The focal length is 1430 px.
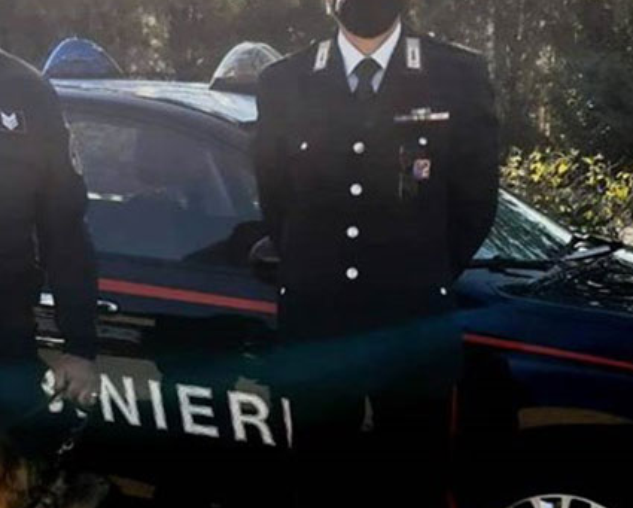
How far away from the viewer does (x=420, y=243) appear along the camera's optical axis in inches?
139

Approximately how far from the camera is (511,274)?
4100 millimetres

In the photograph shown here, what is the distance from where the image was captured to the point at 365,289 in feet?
11.5

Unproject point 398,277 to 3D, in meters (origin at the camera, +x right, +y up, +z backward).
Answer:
(0.20, -0.06, -3.52)

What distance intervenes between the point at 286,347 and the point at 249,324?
280 mm

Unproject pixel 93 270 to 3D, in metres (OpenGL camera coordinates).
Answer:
(-0.54, -0.04, -3.43)

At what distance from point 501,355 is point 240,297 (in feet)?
2.34

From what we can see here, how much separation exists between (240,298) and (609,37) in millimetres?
18513

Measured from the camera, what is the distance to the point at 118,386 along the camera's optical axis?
13.0 ft

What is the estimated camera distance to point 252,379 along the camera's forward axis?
3837 millimetres

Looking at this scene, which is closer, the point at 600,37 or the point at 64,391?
the point at 64,391

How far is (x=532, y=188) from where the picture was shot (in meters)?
8.27

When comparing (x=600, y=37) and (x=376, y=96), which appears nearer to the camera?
(x=376, y=96)

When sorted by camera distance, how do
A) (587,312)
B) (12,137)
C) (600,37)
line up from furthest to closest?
1. (600,37)
2. (587,312)
3. (12,137)

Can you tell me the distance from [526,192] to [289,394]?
15.7 feet

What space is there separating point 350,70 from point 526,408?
0.98m

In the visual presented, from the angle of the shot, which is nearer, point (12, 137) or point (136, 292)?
point (12, 137)

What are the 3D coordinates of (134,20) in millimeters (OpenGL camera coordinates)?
(-3572, 4583, -28114)

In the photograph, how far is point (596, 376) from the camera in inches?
146

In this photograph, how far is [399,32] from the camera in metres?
3.57

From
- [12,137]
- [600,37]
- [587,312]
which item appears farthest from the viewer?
[600,37]

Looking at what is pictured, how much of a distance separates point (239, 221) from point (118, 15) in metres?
24.5

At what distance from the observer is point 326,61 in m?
3.53
